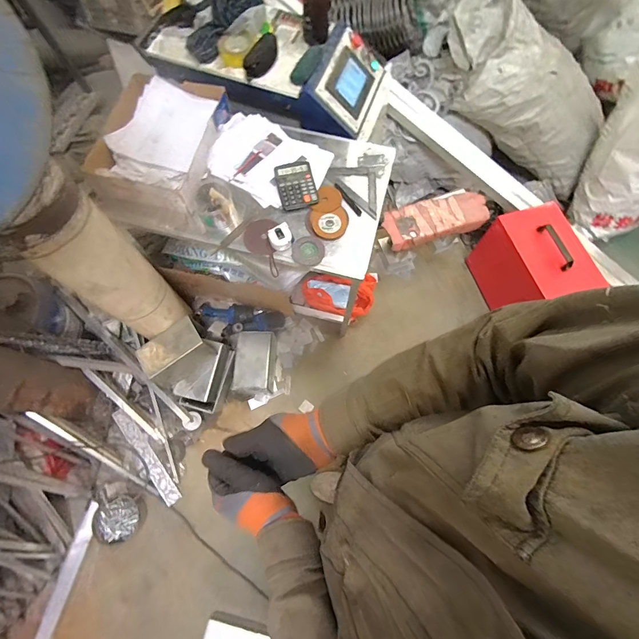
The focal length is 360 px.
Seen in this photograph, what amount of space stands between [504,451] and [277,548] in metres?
0.358

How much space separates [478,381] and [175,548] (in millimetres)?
1410

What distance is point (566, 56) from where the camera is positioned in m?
1.455

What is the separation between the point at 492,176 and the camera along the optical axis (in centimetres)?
155.6

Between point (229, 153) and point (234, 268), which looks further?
point (234, 268)

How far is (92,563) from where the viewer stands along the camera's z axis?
4.218 feet

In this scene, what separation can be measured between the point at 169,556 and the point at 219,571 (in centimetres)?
18.9

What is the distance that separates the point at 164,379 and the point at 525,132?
1.784m

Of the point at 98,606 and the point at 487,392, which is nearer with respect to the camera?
the point at 487,392

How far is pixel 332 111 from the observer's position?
1.153 metres

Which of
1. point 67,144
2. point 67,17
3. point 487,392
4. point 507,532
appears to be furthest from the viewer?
point 67,17

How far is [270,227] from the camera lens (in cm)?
105.3

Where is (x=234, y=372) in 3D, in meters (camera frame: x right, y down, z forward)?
(-0.344, 0.213, 1.439)

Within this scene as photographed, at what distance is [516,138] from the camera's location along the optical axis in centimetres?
155.8

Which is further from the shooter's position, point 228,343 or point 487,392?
point 228,343

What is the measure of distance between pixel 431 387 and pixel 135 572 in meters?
1.438

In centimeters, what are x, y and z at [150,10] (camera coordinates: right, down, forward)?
(-78.6, -144.0, 166.3)

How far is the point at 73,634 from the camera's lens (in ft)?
4.028

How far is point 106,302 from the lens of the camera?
40.05 inches

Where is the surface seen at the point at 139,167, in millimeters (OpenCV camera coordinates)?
(-536, -451, 1063)

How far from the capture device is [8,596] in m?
1.206

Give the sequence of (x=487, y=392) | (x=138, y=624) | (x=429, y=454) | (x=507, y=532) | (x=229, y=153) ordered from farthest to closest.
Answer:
(x=138, y=624), (x=229, y=153), (x=487, y=392), (x=429, y=454), (x=507, y=532)

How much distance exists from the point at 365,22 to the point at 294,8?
1.087 ft
